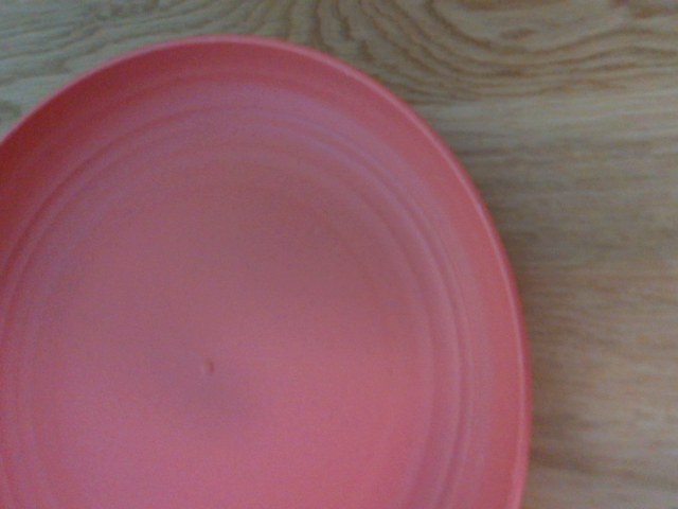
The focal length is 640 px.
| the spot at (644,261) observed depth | 202 millimetres |
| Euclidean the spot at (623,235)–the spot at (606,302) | 22 millimetres |
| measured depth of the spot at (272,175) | 229 millimetres |
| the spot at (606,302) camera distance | 203 millimetres |
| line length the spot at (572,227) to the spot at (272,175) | 103 millimetres |
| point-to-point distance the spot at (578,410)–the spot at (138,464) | 149 millimetres |
